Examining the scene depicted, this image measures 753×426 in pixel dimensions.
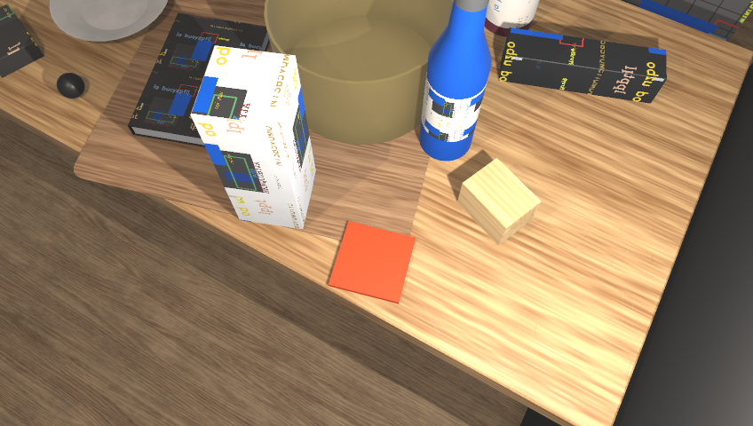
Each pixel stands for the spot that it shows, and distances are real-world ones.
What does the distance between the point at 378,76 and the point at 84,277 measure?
0.878 m

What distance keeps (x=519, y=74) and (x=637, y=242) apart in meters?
0.235

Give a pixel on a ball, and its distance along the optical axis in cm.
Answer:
(70, 85), 70.6 cm

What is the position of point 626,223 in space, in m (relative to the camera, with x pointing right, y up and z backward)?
(0.268, -0.011, -0.658)

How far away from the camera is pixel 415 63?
74.6 centimetres

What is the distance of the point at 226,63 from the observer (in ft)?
1.651

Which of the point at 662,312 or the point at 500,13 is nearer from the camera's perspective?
the point at 662,312

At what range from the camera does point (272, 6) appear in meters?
0.658

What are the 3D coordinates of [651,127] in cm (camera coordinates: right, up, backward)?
(31.9, 10.0, -71.2)

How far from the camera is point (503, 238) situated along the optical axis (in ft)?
2.088

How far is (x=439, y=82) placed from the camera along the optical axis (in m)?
0.575

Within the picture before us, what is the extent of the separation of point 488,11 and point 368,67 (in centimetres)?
16.4

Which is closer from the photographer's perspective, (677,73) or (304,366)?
(677,73)

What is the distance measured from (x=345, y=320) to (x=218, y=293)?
0.890 feet

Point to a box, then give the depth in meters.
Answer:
(257,134), 0.493 meters

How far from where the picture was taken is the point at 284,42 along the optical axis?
722 millimetres

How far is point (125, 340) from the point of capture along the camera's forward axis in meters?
1.229

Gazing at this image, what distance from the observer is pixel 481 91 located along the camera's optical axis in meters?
0.593

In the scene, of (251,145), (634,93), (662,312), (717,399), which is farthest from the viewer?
(634,93)
